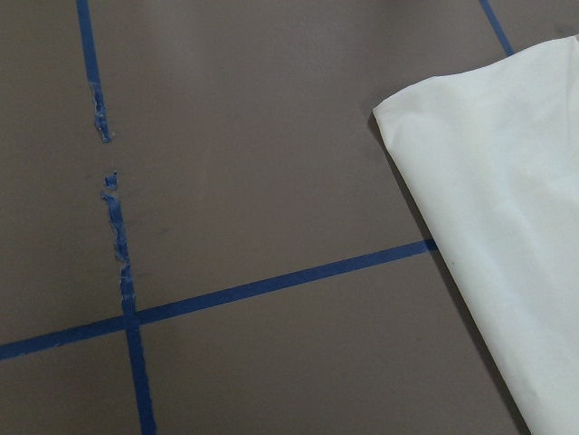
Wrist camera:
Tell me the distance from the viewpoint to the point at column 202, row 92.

Approximately 14.4 inches.

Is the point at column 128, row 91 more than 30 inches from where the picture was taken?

Nope.

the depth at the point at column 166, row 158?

Approximately 13.5 inches.

